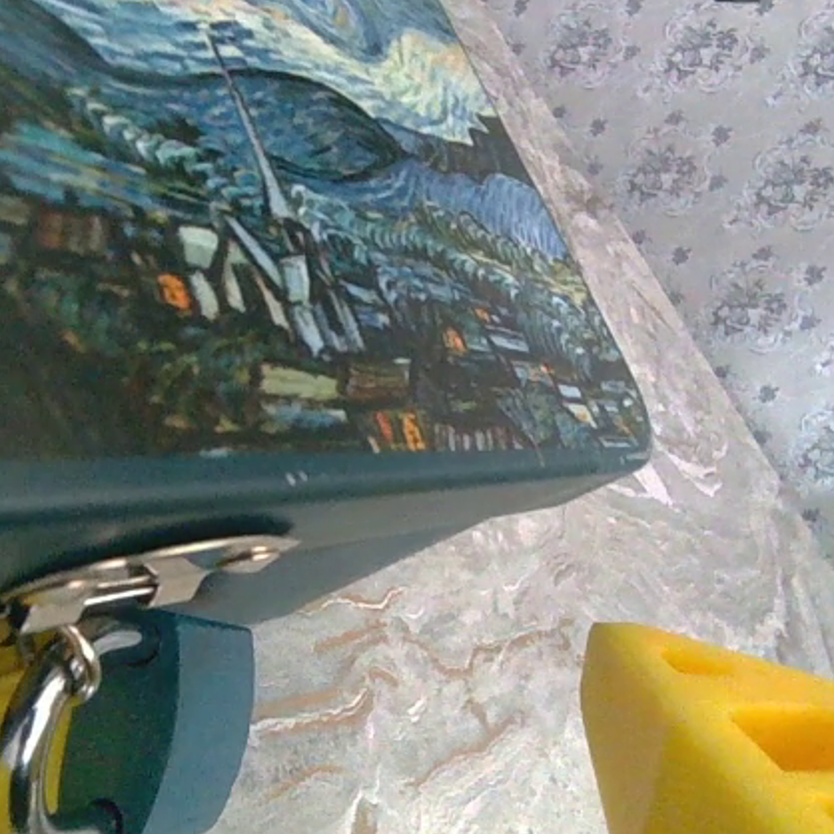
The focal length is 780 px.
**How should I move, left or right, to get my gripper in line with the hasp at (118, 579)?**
Left, I think.

